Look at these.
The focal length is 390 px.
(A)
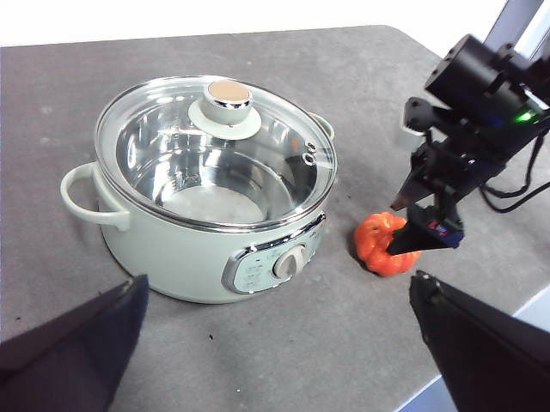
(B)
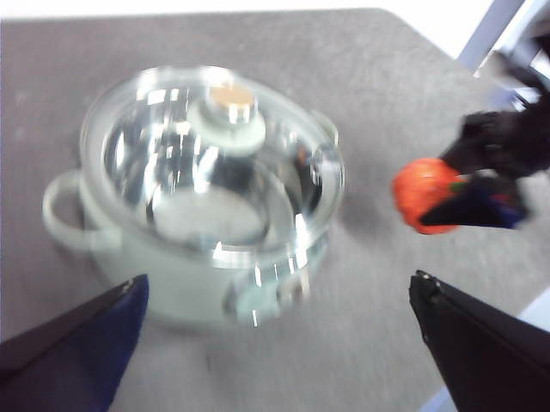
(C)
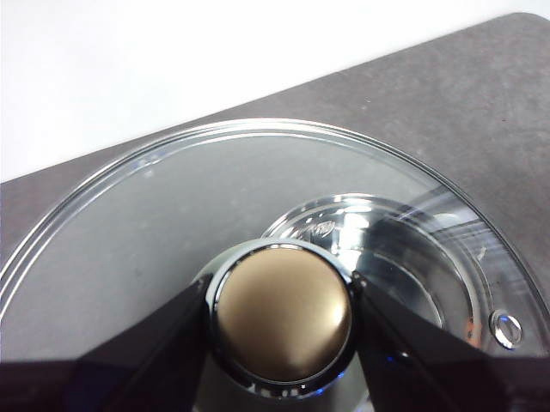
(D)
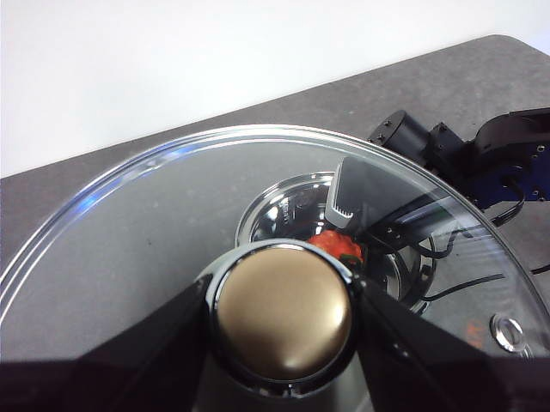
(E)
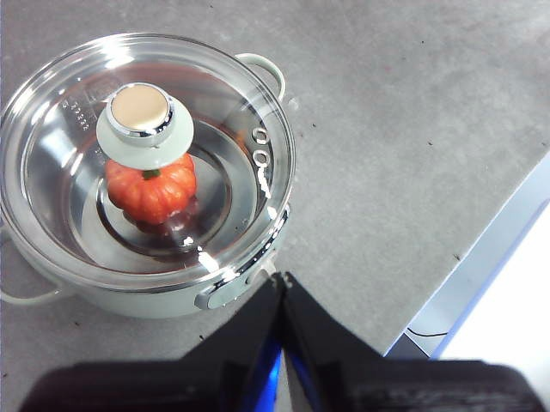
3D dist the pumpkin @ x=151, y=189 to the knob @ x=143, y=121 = 9.0 centimeters
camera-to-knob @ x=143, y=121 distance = 27.7 centimeters
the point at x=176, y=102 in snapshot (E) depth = 30.8 centimeters
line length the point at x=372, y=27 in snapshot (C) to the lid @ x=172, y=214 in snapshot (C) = 79.8 centimeters
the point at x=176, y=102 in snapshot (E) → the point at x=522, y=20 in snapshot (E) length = 66.0 centimeters
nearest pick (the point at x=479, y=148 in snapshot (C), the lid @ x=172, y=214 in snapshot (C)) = The lid @ x=172, y=214 in snapshot (C)
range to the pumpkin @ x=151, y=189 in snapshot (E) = 35.2 centimeters
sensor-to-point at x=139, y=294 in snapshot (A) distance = 12.2 centimeters
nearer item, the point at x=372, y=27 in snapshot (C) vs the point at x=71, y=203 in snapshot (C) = The point at x=71, y=203 in snapshot (C)
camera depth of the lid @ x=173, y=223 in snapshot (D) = 20.1 centimeters
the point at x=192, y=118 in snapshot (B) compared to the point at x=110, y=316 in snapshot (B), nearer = The point at x=110, y=316 in snapshot (B)
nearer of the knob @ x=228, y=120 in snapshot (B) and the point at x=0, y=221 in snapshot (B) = The knob @ x=228, y=120 in snapshot (B)
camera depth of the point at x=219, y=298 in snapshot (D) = 10.8 centimeters
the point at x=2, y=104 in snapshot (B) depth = 52.5 centimeters
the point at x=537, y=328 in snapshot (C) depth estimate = 17.3 centimeters
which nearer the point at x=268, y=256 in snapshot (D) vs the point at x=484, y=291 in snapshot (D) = The point at x=268, y=256 in snapshot (D)
